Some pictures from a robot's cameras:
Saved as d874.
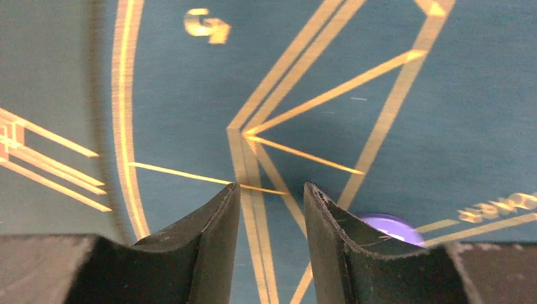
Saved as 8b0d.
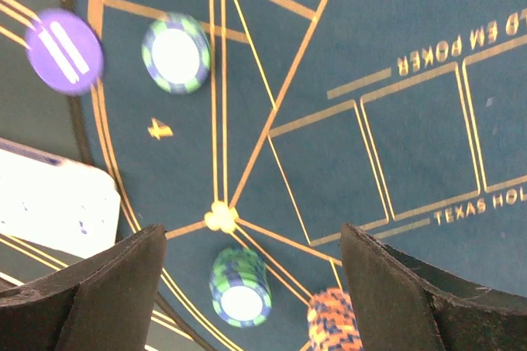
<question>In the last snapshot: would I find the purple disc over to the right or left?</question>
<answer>left</answer>
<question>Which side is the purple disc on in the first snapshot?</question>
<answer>right</answer>
